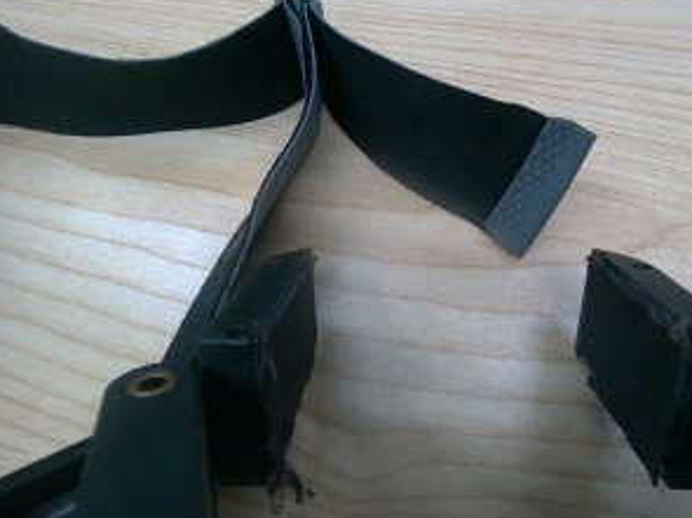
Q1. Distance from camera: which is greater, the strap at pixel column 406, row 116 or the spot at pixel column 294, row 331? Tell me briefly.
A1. That would be the strap at pixel column 406, row 116.

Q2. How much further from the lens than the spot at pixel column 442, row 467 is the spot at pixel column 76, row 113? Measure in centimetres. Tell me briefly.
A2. Around 4.8 centimeters deeper.

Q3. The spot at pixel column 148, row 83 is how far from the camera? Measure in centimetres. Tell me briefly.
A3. Roughly 13.5 centimeters.

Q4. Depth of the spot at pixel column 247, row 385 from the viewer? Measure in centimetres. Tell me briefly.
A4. The depth is 6.8 centimeters.

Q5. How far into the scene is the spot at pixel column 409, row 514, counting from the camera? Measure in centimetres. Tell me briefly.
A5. 9.3 centimeters from the camera.

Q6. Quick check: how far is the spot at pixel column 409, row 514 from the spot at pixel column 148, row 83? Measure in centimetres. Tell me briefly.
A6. 11.8 centimeters

